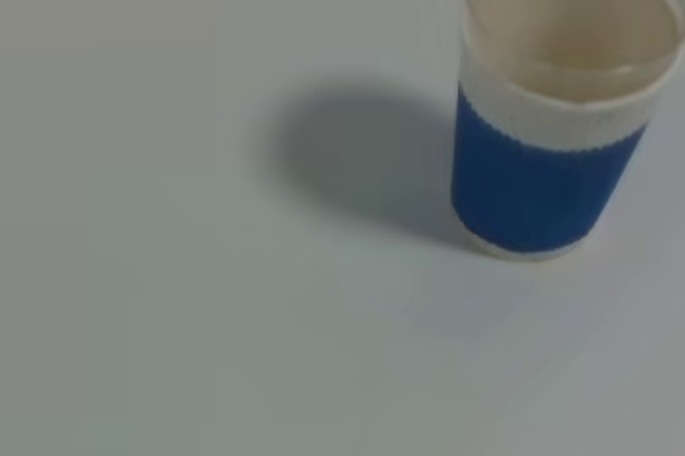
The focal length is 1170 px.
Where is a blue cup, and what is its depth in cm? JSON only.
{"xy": [576, 18], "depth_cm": 38.8}
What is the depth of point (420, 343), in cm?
41.0
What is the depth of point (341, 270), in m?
0.432
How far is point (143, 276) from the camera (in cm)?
43.2
